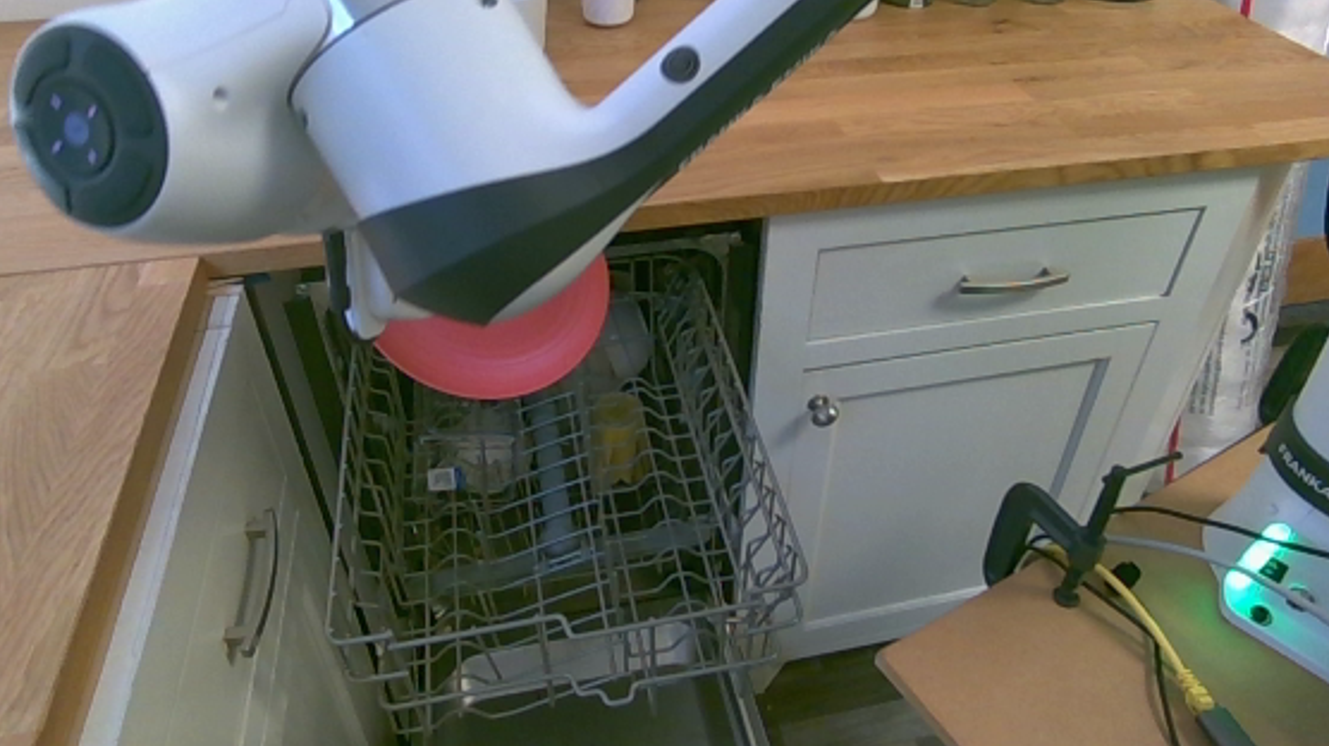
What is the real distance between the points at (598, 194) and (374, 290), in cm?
21.0
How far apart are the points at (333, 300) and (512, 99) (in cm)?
19.9
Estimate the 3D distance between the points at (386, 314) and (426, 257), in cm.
19.1
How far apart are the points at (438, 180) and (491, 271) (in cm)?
3.7
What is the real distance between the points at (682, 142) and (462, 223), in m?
0.09
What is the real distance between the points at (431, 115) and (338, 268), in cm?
18.4
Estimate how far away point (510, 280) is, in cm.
34.8
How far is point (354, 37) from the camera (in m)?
0.34
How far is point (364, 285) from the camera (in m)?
0.51
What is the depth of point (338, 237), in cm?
49.0
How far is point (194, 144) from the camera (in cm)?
32.7
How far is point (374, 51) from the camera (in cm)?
33.5
